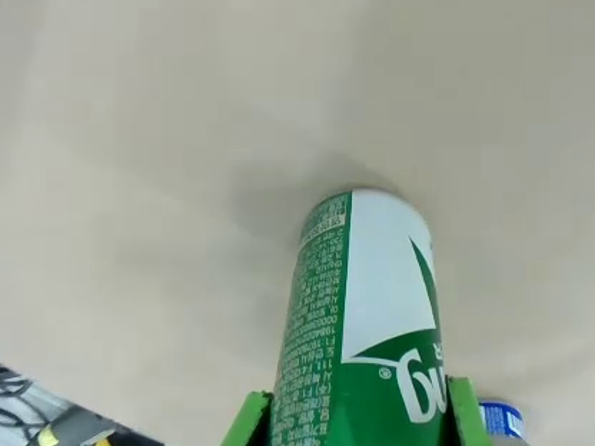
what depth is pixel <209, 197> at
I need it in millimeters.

199 mm

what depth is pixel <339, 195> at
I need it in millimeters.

180 mm

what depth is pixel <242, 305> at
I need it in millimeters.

231 mm

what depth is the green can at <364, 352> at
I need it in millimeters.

118 mm

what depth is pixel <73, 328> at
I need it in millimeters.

264 mm

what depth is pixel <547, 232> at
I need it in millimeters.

183 mm

